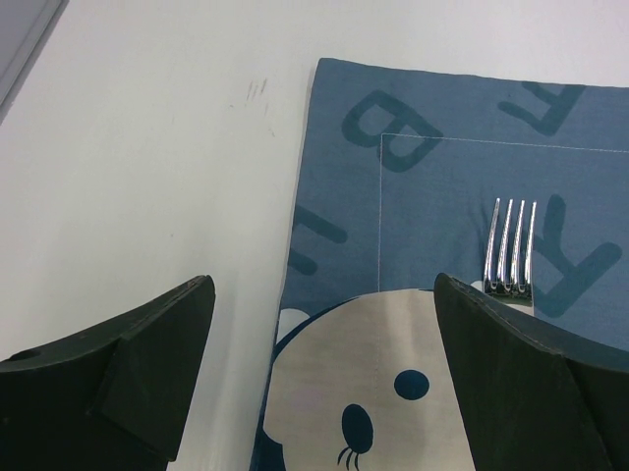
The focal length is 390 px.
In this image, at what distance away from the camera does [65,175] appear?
233mm

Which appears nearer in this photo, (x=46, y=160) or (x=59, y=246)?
(x=59, y=246)

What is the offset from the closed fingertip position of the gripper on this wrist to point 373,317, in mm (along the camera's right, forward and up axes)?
(26, 39, -21)

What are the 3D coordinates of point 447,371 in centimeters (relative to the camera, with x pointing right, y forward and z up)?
(5.9, 17.6, -6.3)

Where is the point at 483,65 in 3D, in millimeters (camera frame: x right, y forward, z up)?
(113, 262, 118)

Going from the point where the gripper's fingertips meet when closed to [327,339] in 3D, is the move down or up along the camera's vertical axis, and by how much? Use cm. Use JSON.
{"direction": "down", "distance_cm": 3.0}

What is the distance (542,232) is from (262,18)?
0.807ft

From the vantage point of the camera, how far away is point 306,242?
0.207m

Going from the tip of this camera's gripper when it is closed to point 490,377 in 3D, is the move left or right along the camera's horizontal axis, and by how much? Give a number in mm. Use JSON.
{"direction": "right", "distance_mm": 43}

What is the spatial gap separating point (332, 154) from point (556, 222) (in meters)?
0.131

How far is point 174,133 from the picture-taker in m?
0.244

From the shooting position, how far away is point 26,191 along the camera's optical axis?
0.748 ft

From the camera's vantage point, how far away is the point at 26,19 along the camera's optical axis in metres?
0.298

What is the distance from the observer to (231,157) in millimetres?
234

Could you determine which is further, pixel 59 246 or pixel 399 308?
pixel 59 246

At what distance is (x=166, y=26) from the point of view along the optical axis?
0.288 m

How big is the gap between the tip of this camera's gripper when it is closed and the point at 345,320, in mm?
46

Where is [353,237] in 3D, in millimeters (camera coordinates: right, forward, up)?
(18, 208, -1)

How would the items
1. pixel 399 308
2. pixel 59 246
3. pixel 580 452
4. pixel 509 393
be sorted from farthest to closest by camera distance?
1. pixel 59 246
2. pixel 399 308
3. pixel 509 393
4. pixel 580 452

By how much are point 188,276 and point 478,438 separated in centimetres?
15.3

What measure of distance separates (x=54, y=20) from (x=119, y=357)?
13.05 inches

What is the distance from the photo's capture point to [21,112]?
0.256m

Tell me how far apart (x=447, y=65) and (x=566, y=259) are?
0.495 feet

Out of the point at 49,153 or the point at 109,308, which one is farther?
the point at 49,153

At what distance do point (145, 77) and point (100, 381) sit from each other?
0.249m

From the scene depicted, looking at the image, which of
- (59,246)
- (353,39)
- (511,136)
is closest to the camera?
(59,246)

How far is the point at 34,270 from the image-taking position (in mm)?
206
